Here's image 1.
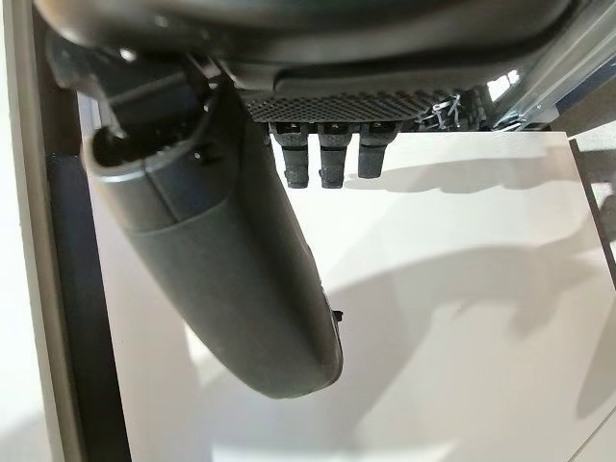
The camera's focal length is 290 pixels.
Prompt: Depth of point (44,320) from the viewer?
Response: About 15.2 centimeters.

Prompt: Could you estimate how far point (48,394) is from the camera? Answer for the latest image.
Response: About 14.4 centimeters.

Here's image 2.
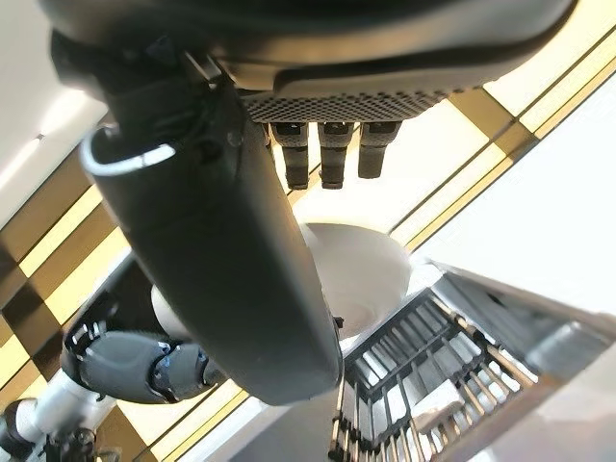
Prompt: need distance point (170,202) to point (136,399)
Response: About 21.3 centimeters.

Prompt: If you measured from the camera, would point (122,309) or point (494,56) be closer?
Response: Point (494,56).

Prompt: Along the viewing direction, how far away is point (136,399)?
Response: About 19.9 centimeters.

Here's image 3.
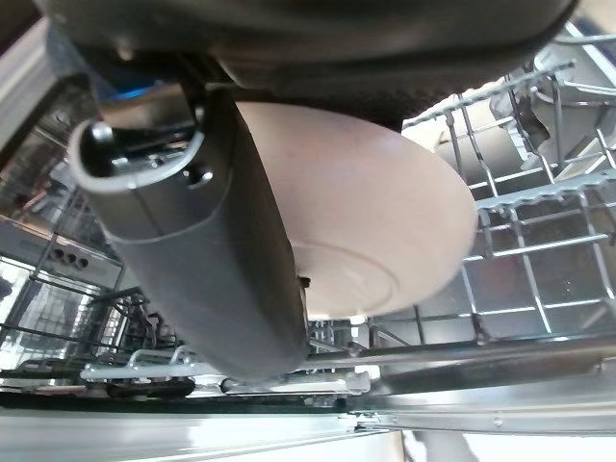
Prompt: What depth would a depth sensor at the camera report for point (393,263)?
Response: About 12.1 centimeters.

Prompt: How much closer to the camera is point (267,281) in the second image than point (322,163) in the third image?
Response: 2.4 centimeters.

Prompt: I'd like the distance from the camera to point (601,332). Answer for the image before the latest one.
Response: About 19.1 centimeters.

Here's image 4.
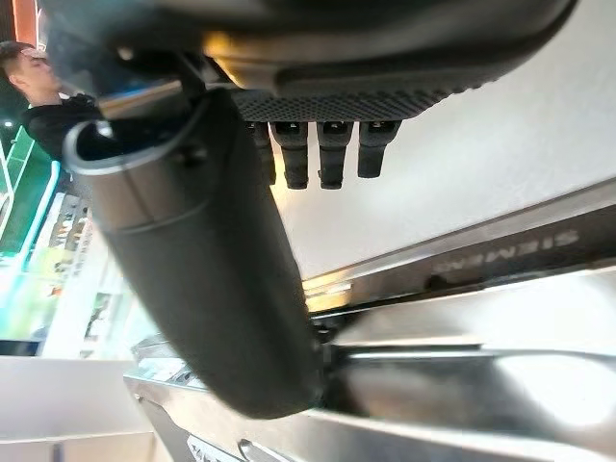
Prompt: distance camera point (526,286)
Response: About 9.8 centimeters.

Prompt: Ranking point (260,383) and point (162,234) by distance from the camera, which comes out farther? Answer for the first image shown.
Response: Point (260,383).

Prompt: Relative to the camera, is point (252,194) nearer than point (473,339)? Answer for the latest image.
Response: Yes.

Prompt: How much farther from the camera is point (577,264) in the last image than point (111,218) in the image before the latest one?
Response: 4.2 centimeters.

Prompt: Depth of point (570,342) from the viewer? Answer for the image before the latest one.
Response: About 12.4 centimeters.

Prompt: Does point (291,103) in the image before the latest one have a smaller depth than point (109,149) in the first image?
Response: No.

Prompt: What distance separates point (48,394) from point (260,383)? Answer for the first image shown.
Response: About 13.5 centimeters.

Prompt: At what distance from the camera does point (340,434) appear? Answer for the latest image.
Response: About 11.2 centimeters.

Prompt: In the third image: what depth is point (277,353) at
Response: About 7.7 centimeters.

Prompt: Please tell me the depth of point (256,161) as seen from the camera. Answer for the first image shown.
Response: About 5.5 centimeters.

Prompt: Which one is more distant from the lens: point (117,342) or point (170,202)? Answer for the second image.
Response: Point (117,342).

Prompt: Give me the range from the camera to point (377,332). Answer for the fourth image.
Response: About 13.5 centimeters.

